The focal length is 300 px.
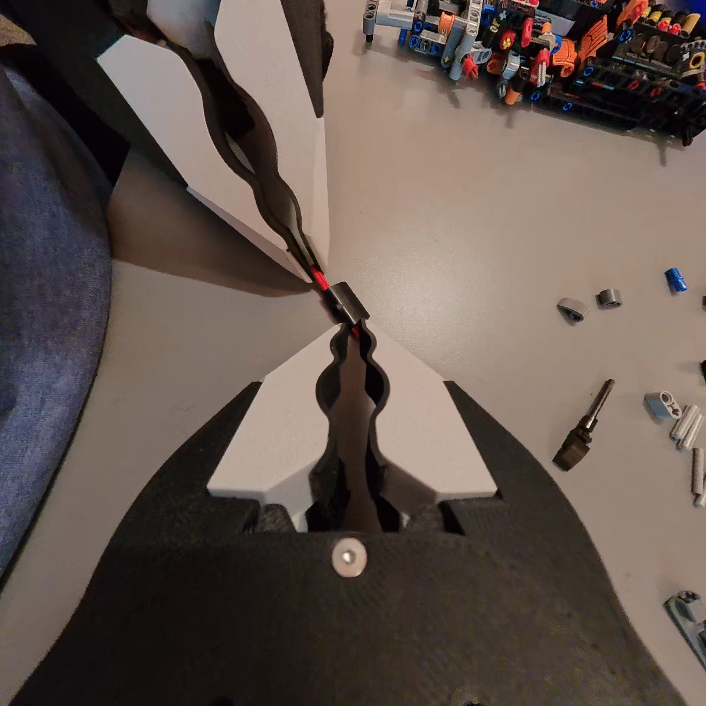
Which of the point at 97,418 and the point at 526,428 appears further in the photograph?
the point at 526,428

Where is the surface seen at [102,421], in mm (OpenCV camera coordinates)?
(-114, 31, 134)

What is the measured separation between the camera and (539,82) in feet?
0.597

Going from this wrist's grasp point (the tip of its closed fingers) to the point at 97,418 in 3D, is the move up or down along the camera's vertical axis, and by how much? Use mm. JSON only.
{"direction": "down", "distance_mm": 45}

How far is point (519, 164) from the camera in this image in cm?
19.6

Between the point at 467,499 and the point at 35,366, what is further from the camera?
the point at 35,366

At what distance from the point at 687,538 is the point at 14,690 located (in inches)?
11.85

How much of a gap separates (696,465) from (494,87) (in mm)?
267

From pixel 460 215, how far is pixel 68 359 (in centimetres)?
21.4

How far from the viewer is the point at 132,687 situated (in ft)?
0.122

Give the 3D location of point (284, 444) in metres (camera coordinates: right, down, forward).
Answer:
(-0.017, 0.023, 0.073)

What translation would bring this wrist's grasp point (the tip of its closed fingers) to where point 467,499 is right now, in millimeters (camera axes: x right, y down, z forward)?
(24, 46, -90)

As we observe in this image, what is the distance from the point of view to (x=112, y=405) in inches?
5.38

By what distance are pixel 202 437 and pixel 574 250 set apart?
225 mm

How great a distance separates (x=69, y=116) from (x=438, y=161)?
0.219 meters

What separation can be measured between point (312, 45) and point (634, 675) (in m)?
0.170

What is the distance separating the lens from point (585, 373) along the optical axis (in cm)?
16.7

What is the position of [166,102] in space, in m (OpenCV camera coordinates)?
(-0.066, -0.088, 0.104)

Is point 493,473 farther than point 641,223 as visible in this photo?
No

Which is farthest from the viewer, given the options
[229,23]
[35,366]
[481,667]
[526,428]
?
[526,428]

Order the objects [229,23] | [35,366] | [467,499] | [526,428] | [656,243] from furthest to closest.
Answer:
[656,243], [526,428], [35,366], [229,23], [467,499]

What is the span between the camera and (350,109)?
0.627ft

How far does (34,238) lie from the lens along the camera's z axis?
120mm

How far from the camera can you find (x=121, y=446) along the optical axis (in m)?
0.133

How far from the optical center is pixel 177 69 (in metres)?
0.099

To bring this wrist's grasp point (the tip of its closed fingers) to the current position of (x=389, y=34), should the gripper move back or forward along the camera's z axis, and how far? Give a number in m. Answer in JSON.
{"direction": "forward", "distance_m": 0.058}

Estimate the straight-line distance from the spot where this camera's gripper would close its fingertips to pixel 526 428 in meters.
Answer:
0.106
